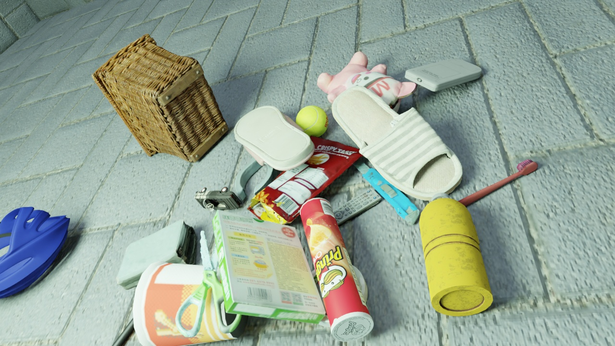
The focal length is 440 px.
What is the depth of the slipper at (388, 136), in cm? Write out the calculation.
Opposite edges: (347, 88), (447, 193)
Actual size parallel to the image plane: about 24.0 cm
Apparent size = sqrt((447 - 347)^2 + (193 - 88)^2) = 145 px
Distance from the camera = focal length * actual size / apparent size = 440 * 24.0 / 145 = 72.8 cm
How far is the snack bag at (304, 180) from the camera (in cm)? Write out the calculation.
Opposite edges: (260, 219), (341, 143)
Actual size parallel to the image plane: about 19.6 cm
Apparent size = sqrt((341 - 260)^2 + (219 - 143)^2) = 111 px
Distance from the camera = focal length * actual size / apparent size = 440 * 19.6 / 111 = 77.7 cm
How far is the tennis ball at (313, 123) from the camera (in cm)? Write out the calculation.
Opposite edges: (295, 121), (328, 121)
Actual size parallel to the image plane: about 6.6 cm
Apparent size = 328 - 295 = 33 px
Distance from the camera = focal length * actual size / apparent size = 440 * 6.6 / 33 = 88.0 cm
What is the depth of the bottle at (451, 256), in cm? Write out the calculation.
Opposite edges: (436, 197), (466, 316)
Actual size parallel to the image plane: about 15.8 cm
Apparent size = sqrt((466 - 436)^2 + (316 - 197)^2) = 123 px
Distance from the camera = focal length * actual size / apparent size = 440 * 15.8 / 123 = 56.5 cm
